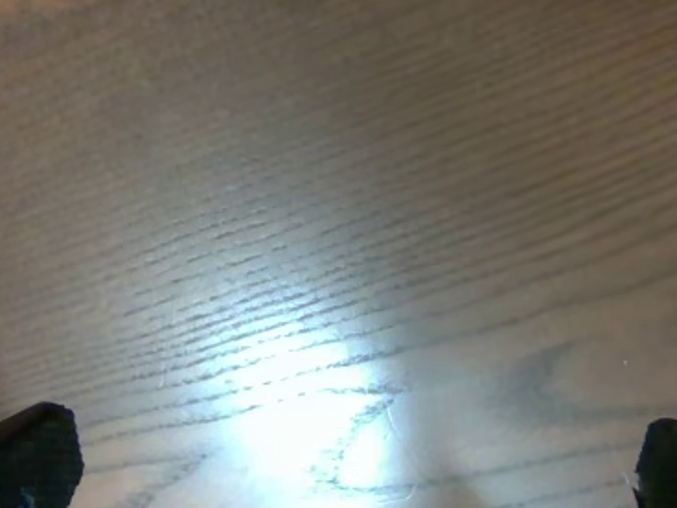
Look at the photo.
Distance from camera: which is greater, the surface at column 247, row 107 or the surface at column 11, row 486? The surface at column 247, row 107.
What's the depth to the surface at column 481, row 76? 21.3 centimetres.
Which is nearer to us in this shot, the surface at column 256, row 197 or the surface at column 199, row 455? The surface at column 256, row 197.
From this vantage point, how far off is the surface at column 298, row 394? 25.4 centimetres.
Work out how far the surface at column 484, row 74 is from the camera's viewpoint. 21.2 centimetres.
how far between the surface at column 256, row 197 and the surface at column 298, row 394 8.6 centimetres.
